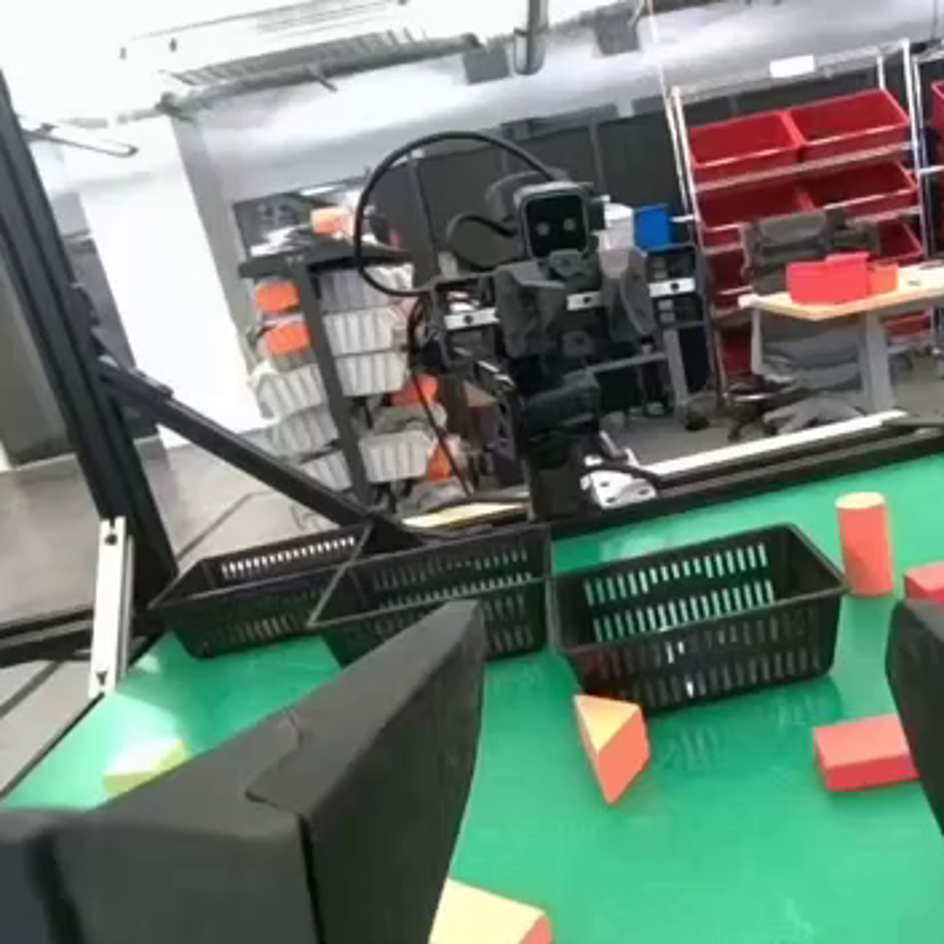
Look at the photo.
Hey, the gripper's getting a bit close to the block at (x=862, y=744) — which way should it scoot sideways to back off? left
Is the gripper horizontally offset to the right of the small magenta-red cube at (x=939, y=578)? nope
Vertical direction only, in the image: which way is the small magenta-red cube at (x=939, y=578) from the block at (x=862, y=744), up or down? up
